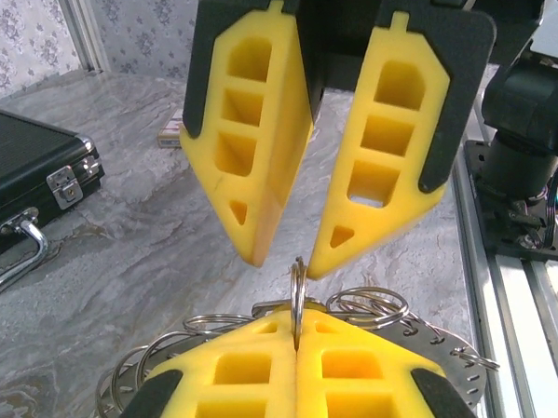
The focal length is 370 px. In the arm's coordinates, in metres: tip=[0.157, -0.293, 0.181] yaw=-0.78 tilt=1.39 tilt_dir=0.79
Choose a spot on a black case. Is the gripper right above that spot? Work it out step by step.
Black case: at (45, 167)
Where the gripper would land: below the image
Error right in the image ≈ -0.236 m
Error up in the image ≈ 0.238 m
Image right, in the arm's axes = (cos(yaw), sin(yaw)) = (cos(-0.78), sin(-0.78)) = (0.711, -0.703)
Image up, in the arm's axes = (-sin(yaw), cos(yaw)) = (0.703, 0.711)
Move = error right · image right + error up · image up = -0.236 · (0.711, -0.703) + 0.238 · (0.703, 0.711) = (0.000, 0.335) m
New position = tip + move = (0.157, -0.293) + (0.000, 0.335) = (0.157, 0.042) m
Distance to move = √(0.000² + 0.335²) = 0.335 m
Lined up (within 0.02 m)? 0.335 ≥ 0.02, so no
